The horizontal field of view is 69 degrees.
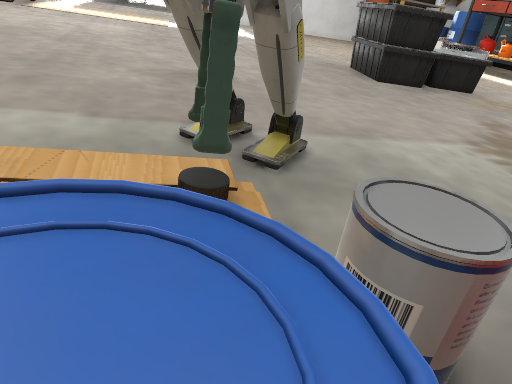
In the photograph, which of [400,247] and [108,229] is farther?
[400,247]

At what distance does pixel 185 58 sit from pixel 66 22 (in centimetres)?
137.1

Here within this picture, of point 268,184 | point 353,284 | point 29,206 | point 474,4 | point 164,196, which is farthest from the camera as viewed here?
point 474,4

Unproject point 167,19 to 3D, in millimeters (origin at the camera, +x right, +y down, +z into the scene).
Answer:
(-1144, -2230, 4851)

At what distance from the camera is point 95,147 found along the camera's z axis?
87.8 centimetres

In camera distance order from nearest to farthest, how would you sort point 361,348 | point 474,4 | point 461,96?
point 361,348 < point 461,96 < point 474,4

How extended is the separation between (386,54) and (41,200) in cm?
266.9

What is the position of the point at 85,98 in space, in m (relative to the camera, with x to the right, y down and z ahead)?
(-0.551, -0.302, 1.214)

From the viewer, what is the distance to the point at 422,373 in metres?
0.14

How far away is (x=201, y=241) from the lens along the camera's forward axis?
0.654 feet

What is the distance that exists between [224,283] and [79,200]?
105mm

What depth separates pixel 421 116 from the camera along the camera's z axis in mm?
1775

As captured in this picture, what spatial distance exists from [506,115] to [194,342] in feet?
8.39

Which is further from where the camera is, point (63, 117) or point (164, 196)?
point (63, 117)

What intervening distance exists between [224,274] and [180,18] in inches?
31.32

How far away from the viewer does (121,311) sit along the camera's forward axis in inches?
5.86

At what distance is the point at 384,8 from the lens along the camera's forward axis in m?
2.51

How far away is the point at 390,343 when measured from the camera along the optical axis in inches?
5.96

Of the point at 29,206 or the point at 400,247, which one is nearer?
the point at 29,206

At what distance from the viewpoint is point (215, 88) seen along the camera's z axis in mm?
315

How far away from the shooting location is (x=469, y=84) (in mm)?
2759

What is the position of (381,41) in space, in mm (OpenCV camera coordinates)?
(864, -1036, 2583)

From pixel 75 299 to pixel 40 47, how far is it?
2126 millimetres
